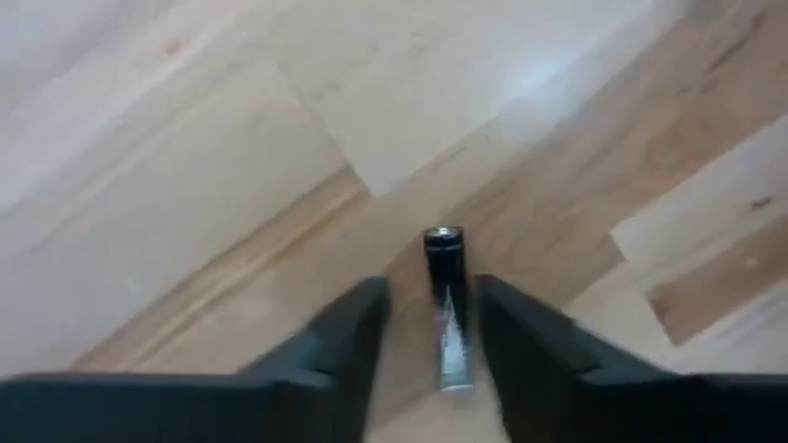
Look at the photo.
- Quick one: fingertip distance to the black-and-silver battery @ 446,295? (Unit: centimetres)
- Distance is 1.2 centimetres.
